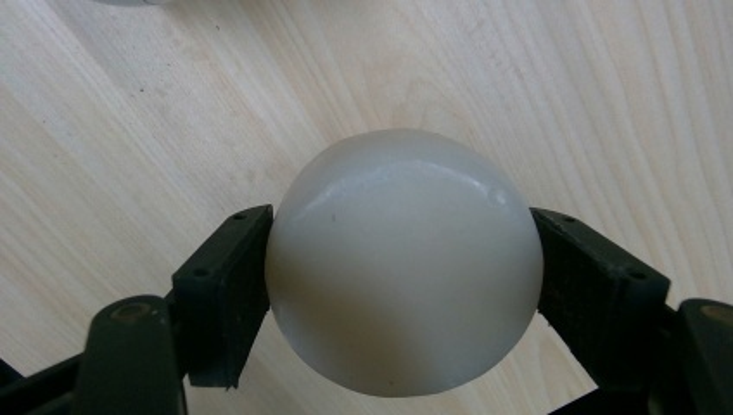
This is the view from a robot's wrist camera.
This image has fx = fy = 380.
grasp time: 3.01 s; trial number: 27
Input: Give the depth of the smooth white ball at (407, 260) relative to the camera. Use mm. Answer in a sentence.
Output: The camera sees the smooth white ball at (407, 260) at a depth of 79 millimeters.
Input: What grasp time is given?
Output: 3.01 s
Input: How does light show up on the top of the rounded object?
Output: There are soft, pale reflections along its upper edge.
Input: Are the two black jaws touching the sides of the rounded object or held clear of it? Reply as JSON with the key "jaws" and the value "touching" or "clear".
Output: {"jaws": "touching"}
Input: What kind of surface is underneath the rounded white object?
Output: The rounded white object is above a pale surface with a wood grain.
